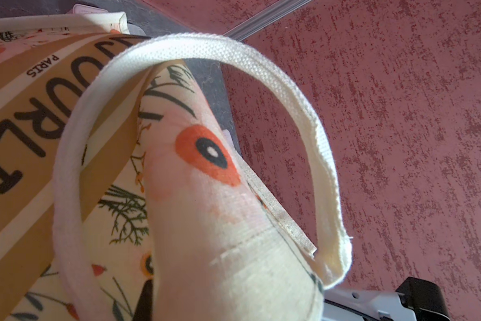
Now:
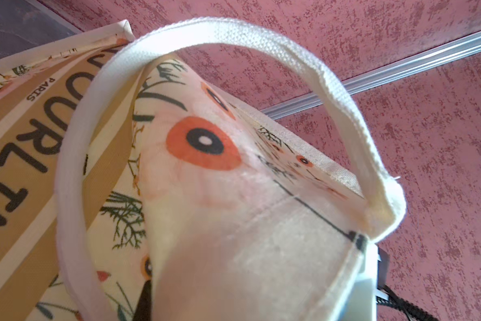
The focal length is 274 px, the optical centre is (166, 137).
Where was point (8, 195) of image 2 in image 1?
moved
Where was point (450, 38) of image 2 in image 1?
out of view
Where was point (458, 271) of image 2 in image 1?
[479, 149]
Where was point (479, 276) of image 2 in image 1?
out of view
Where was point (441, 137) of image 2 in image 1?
[466, 3]
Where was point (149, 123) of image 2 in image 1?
moved
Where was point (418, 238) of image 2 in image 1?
[435, 122]
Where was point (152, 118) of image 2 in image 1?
moved
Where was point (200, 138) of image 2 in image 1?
moved
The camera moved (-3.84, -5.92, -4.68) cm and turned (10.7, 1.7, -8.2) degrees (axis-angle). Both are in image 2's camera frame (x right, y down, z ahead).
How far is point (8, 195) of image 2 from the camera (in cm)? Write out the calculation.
Match in image 1: it moved, so can't triangulate
Estimated depth ≈ 12.5 cm
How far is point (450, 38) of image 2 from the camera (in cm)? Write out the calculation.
Match in image 1: out of view, so can't triangulate
Estimated depth ≈ 64.2 cm
